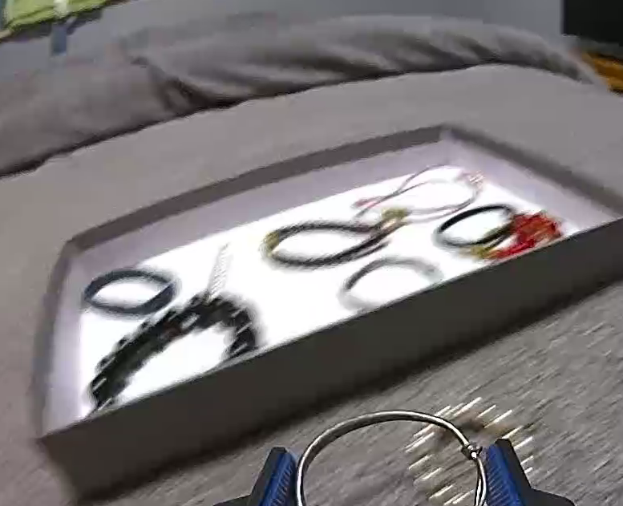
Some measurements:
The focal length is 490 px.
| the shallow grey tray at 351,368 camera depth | 0.18 meters |
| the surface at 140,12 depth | 2.01 meters |
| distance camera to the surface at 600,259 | 0.21 meters |
